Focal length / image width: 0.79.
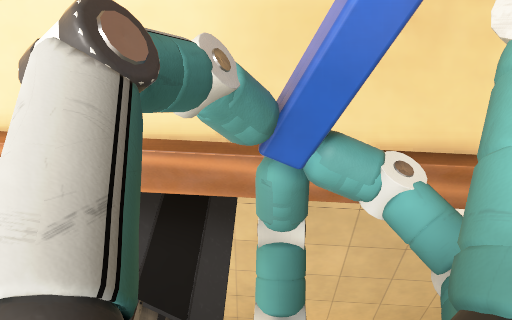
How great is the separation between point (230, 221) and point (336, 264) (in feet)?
4.471

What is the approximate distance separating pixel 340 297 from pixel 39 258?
267.3 centimetres

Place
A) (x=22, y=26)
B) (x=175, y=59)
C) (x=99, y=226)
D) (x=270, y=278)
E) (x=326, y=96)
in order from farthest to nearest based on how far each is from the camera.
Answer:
1. (x=22, y=26)
2. (x=270, y=278)
3. (x=326, y=96)
4. (x=175, y=59)
5. (x=99, y=226)

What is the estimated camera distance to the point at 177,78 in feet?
0.276

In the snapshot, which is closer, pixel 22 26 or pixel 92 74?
pixel 92 74

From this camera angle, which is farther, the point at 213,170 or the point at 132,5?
the point at 213,170

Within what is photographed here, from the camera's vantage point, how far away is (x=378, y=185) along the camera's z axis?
0.123 meters

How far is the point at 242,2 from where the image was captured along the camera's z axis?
1.136 feet

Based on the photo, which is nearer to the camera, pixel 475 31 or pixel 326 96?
pixel 326 96

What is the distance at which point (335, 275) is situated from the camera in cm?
235.4

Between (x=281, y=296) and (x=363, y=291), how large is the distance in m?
2.521

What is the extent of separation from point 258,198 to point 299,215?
0.015 m

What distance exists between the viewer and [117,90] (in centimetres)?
6.3

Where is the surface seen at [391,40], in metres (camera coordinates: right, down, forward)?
(0.034, -0.030, 0.102)

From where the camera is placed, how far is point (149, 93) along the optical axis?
79 mm

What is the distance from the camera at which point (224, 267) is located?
0.984 m

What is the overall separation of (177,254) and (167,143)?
0.502 m

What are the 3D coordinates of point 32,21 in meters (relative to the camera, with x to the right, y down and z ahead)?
(-0.202, -0.125, 0.369)

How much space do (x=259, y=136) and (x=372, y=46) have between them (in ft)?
0.124

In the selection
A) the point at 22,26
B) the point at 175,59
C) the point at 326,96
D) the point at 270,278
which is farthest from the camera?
the point at 22,26

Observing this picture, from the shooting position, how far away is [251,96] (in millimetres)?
108

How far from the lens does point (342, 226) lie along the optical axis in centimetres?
203.9

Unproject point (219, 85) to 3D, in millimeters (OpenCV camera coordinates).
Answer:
(-9, -18, 98)
